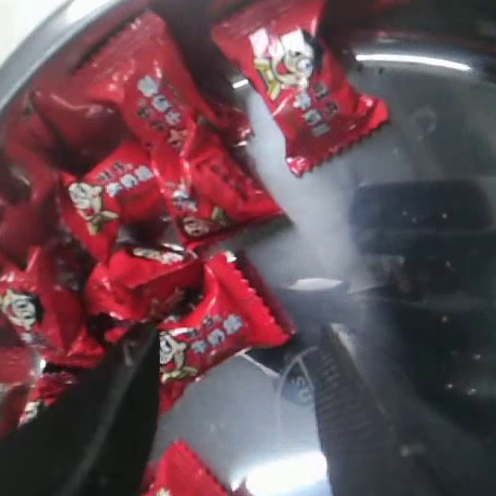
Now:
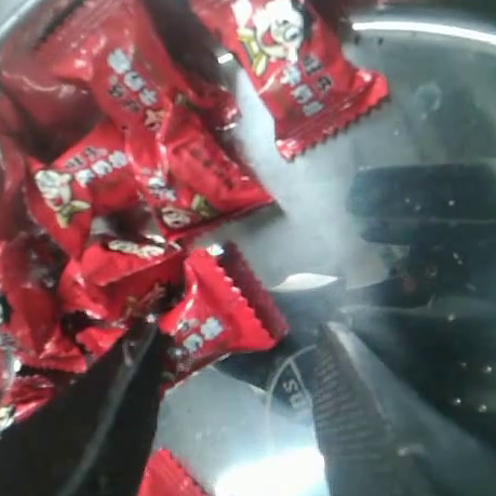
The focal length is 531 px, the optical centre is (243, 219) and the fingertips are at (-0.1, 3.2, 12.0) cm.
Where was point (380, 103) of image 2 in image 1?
[381, 125]
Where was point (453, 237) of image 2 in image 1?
[445, 246]
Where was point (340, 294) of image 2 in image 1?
[343, 297]
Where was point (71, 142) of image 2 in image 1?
[101, 157]
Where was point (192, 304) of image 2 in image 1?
[214, 302]
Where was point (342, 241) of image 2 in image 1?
[345, 249]
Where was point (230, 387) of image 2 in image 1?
[244, 381]
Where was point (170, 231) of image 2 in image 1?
[189, 240]
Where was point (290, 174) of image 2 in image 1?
[298, 188]
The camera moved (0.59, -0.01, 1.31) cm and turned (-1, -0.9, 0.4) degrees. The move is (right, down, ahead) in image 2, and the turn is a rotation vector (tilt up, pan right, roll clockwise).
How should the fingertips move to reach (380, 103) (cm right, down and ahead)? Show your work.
Same point in image 1: (381, 125)
Lens distortion: small
Without the rotation = (381, 125) rotated by (1, 0.9, -0.4) degrees = (390, 114)
Shift in y = 114 - 103 = 11 px
Pixels from centre = 114 - 219 = -105 px
Depth = (focal length * move down - pixels from centre * move ahead) / shift = (531 * (-0.01) - (-105) * 1.31) / 11 = (-5.31 - (-137.55)) / 11 = 132.24 / 11 = 12.0 cm
Right of the camera = (x - centre x) * depth / focal length = (380 - 243) * 12.0 / 531 = 3.1 cm
Down from the camera = (y - centre y) * depth / focal length = (103 - 219) * 12.0 / 531 = -2.6 cm
Offset = (right, down, depth) - fingertips = (3.1, -2.6, 12.0) - (-0.1, 3.2, 12.0) = (3.2, -5.8, 0.0) cm
Between the fingers? no
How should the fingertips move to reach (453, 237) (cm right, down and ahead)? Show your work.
Same point in image 1: (445, 246)
Lens distortion: small
Without the rotation = (445, 246) rotated by (1, 0.9, -0.4) degrees = (455, 235)
Shift in x = 455 - 453 = 2 px, too small to triangulate
Depth by eye: about 11.9 cm
Right of the camera = (x - centre x) * depth / focal length = (453 - 243) * 11.9 / 531 = 4.7 cm
Down from the camera = (y - centre y) * depth / focal length = (237 - 219) * 11.9 / 531 = 0.4 cm
Offset = (right, down, depth) - fingertips = (4.7, 0.4, 11.9) - (-0.1, 3.2, 12.0) = (4.8, -2.8, -0.1) cm
Between the fingers? no
